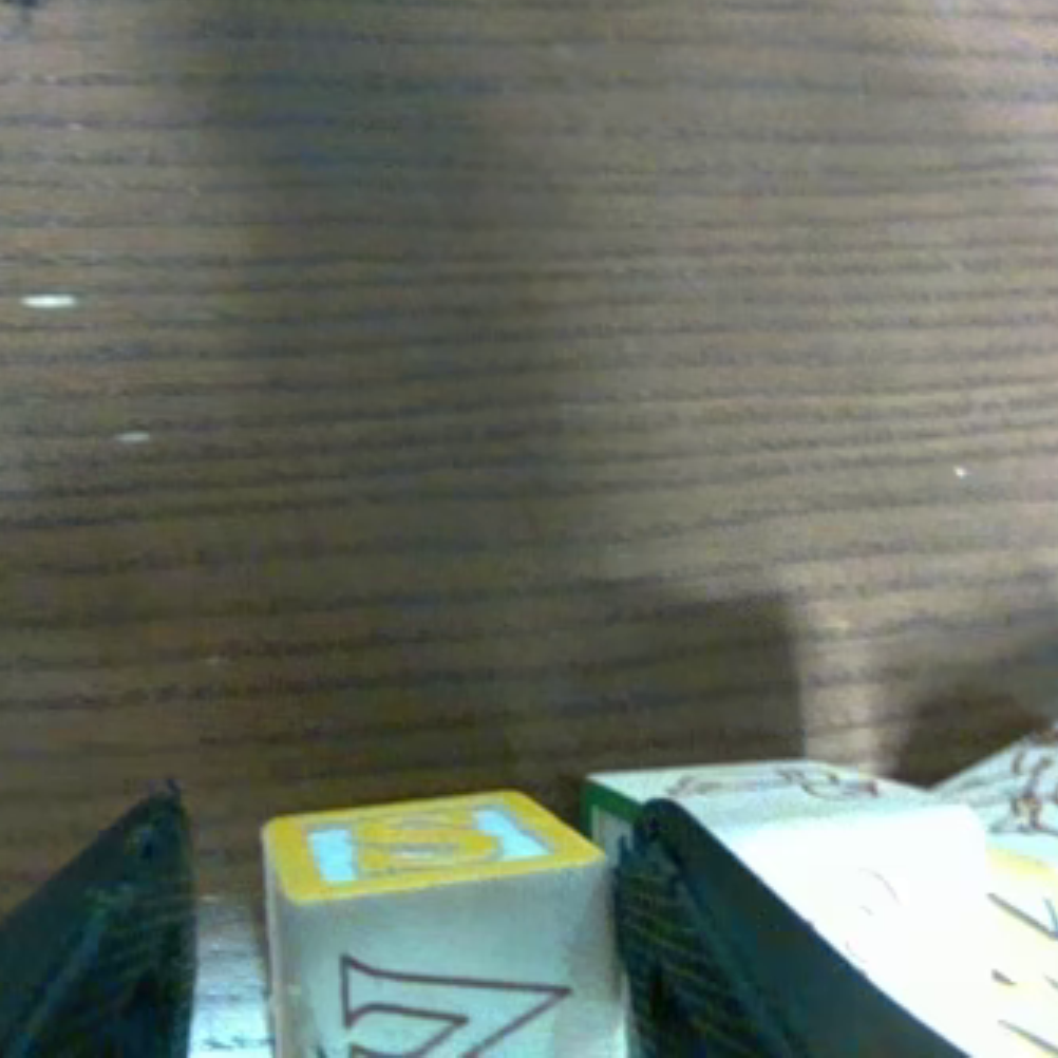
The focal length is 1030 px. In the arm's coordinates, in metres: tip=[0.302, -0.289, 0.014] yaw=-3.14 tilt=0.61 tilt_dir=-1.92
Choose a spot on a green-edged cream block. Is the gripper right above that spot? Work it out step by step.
Green-edged cream block: at (780, 850)
Going straight down, the gripper lands at: (401, 853)
Gap right in the image ~ 0.034 m
Gap up in the image ~ 0.001 m
Image right, in the arm's axes = (cos(yaw), sin(yaw)) = (cos(-3.14), sin(-3.14)) = (-1.000, -0.002)
Image up, in the arm's axes = (-sin(yaw), cos(yaw)) = (0.002, -1.000)
Move = gap right * image right + gap up * image up = 0.034 * (-1.000, -0.002) + 0.001 * (0.002, -1.000) = (-0.034, -0.001) m
Goal = tip + move = (0.302, -0.289) + (-0.034, -0.001) = (0.268, -0.290) m
Length of the move = sqrt((-0.034)**2 + (-0.001)**2) = 0.034 m
Lined up (within 0.02 m)? 0.034 >= 0.02, so no
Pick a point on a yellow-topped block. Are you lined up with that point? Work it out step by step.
Yellow-topped block: at (435, 907)
Going straight down, the gripper lands at: (401, 853)
Gap right in the image ~ 0.000 m
Gap up in the image ~ -0.001 m
Image right, in the arm's axes = (cos(yaw), sin(yaw)) = (cos(-3.14), sin(-3.14)) = (-1.000, -0.002)
Image up, in the arm's axes = (-sin(yaw), cos(yaw)) = (0.002, -1.000)
Move = gap right * image right + gap up * image up = 0.000 * (-1.000, -0.002) + (-0.001) * (0.002, -1.000) = (0.000, 0.001) m
Goal = tip + move = (0.302, -0.289) + (0.000, 0.001) = (0.302, -0.288) m
Length of the move = sqrt(0.000**2 + 0.001**2) = 0.001 m
Lined up (within 0.02 m)? 0.001 < 0.02, so yes
